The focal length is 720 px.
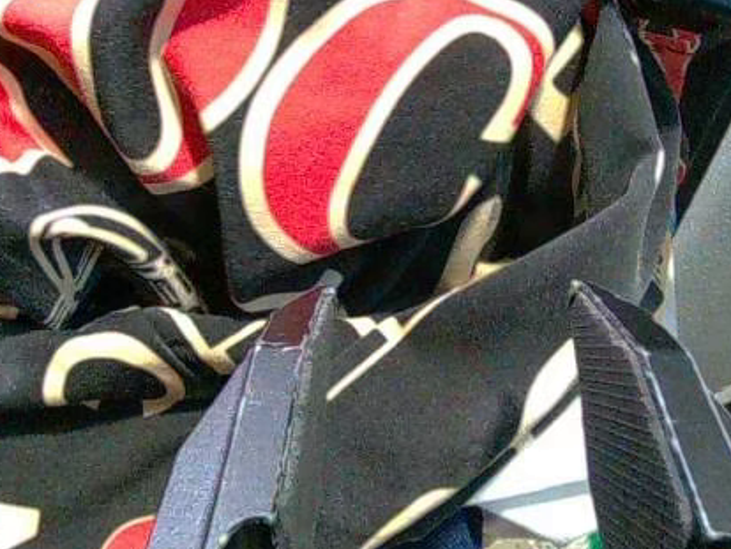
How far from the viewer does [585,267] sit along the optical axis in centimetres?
13.8

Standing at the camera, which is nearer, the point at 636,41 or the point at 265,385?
the point at 265,385

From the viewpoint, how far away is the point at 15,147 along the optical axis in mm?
132

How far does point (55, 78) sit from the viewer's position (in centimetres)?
13.2

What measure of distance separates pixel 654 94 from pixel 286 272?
8.9 cm

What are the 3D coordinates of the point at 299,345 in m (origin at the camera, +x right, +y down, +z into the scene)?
(-0.008, 0.008, 0.088)

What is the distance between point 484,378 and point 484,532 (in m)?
0.065

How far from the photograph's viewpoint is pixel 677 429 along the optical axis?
76 mm

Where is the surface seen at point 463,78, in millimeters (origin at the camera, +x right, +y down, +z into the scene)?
(18, -36, 129)

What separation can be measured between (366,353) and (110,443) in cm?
5.1

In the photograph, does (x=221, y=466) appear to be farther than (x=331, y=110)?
No

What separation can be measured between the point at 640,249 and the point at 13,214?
0.120 metres

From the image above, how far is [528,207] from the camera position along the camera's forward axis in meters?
0.158

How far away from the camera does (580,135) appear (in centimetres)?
15.0

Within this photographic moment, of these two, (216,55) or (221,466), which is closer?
(221,466)

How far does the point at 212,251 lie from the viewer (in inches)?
5.83

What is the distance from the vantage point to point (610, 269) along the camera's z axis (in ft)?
0.462

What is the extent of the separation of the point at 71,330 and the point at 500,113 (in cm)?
9.1

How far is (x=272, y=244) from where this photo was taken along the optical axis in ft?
0.428

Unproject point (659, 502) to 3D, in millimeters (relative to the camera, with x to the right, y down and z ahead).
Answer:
(29, 23, 74)
